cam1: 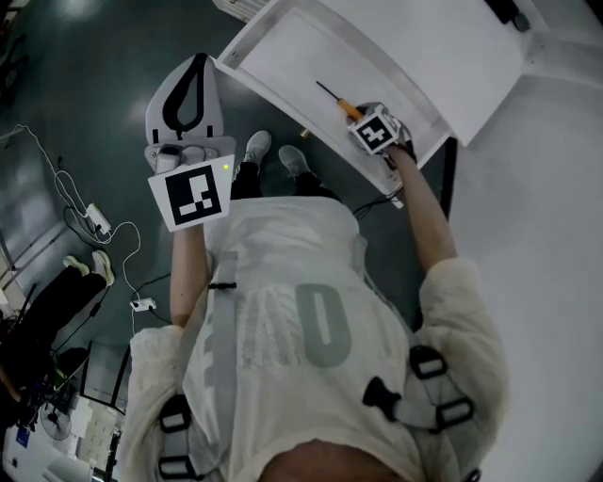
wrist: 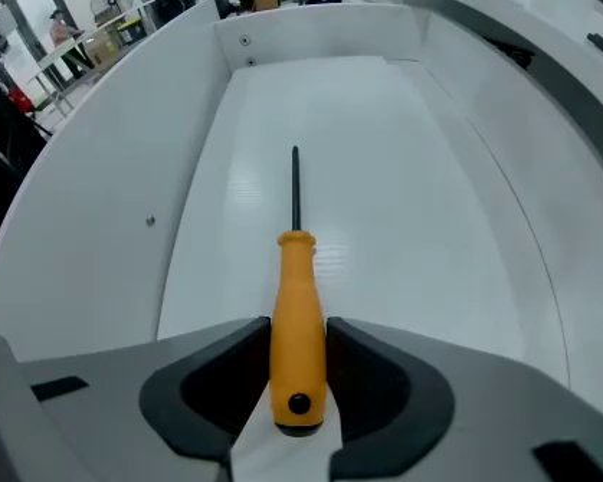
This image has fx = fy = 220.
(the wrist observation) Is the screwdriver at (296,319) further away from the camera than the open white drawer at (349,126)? No
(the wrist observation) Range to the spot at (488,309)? 0.104 meters
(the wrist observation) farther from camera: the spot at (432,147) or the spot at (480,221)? The spot at (432,147)
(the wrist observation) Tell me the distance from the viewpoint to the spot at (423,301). 0.110 meters
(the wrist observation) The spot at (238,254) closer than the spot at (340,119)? Yes
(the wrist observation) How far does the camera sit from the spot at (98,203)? 0.074 meters
